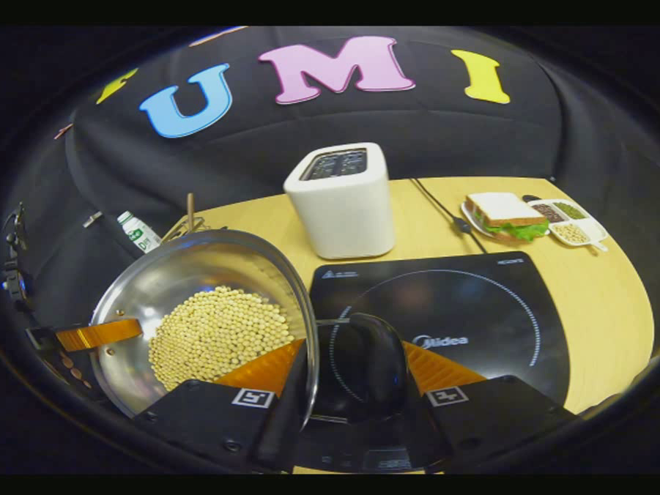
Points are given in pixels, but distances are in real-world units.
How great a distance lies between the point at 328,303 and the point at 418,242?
0.179m

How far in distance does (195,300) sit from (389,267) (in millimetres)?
228

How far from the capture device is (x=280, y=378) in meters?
0.085

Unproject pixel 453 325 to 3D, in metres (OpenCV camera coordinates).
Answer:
(0.109, 0.076, 0.162)

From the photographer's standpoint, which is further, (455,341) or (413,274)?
(413,274)

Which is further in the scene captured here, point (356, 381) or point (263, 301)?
point (263, 301)

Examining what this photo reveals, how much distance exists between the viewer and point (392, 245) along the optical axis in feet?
0.998

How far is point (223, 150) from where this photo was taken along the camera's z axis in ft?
2.075

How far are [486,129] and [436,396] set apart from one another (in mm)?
781

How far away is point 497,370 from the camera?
0.109 m

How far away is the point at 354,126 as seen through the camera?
55.2cm

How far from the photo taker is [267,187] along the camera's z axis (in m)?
0.753

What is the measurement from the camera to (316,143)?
61.6cm

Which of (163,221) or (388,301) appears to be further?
(163,221)

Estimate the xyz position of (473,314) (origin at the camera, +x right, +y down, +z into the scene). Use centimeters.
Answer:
(13.3, 6.8, 16.4)

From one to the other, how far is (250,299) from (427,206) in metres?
0.351

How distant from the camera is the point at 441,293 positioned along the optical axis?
0.634ft
